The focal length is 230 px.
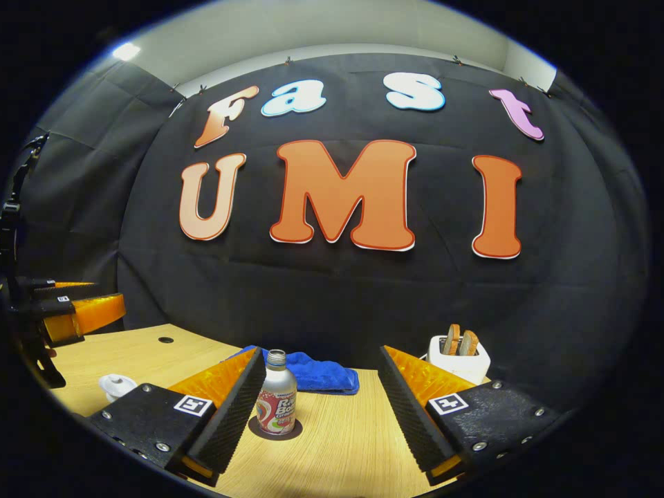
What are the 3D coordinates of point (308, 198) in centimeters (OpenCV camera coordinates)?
(-5.7, -14.6, 54.7)

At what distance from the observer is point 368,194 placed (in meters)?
0.516

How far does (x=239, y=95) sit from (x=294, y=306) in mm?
1021

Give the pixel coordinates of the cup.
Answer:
(117, 384)

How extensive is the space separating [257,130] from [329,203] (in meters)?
0.427

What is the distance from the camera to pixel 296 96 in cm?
64.1

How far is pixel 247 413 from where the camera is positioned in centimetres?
8.2

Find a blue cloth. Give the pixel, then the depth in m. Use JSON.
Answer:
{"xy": [310, 373], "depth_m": 0.455}

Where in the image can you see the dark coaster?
[294,433]

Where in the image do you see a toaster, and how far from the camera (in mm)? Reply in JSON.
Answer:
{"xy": [458, 362], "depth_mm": 291}

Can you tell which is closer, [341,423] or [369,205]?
[341,423]

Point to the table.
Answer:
[332,436]

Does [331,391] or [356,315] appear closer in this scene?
[331,391]

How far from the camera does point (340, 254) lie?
1.736ft

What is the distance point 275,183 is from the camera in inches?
22.62

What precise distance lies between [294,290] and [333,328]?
0.500ft

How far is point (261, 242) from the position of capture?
570mm

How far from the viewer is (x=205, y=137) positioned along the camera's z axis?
2.283 ft

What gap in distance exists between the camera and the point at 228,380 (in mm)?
88

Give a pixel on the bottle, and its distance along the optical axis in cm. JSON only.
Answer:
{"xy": [277, 403], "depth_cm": 22.3}

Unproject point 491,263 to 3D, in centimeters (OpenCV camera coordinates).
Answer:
(39.0, 3.6, 44.2)

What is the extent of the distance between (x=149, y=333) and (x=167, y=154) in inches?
33.21
